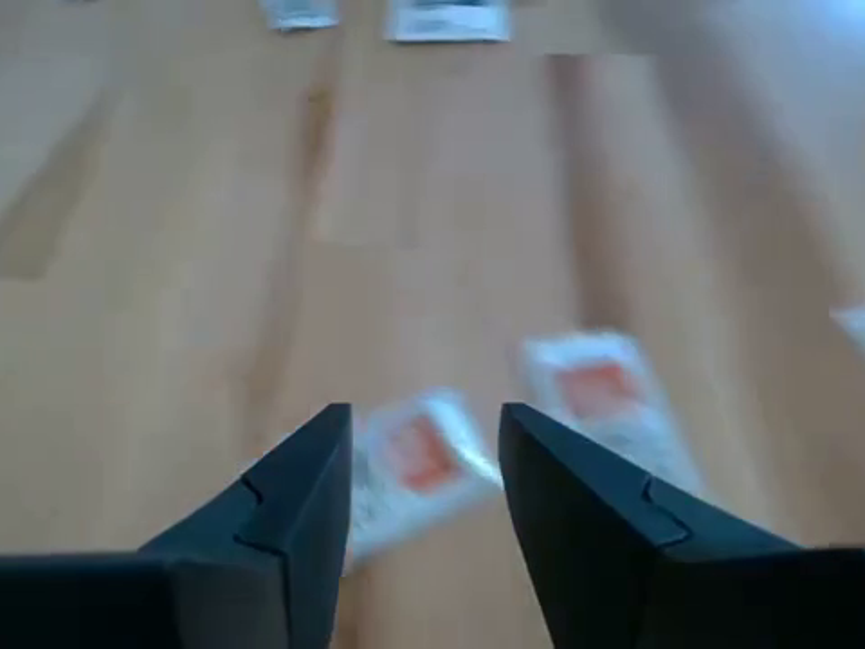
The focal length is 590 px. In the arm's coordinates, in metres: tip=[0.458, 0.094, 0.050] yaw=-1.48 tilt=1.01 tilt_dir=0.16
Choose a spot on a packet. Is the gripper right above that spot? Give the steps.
Packet: at (411, 458)
Spot straight below the gripper: (436, 521)
Error right in the image ≈ -0.005 m
Error up in the image ≈ 0.018 m
Image right, in the arm's axes = (cos(yaw), sin(yaw)) = (cos(-1.48), sin(-1.48)) = (0.091, -0.996)
Image up, in the arm's axes = (-sin(yaw), cos(yaw)) = (0.996, 0.091)
Move = error right × image right + error up × image up = -0.005 × (0.091, -0.996) + 0.018 × (0.996, 0.091) = (0.017, 0.007) m
New position = tip + move = (0.458, 0.094) + (0.017, 0.007) = (0.475, 0.101) m
Distance to move = √(0.017² + 0.007²) = 0.018 m
Lined up (within 0.02 m)? 0.018 < 0.02, so yes
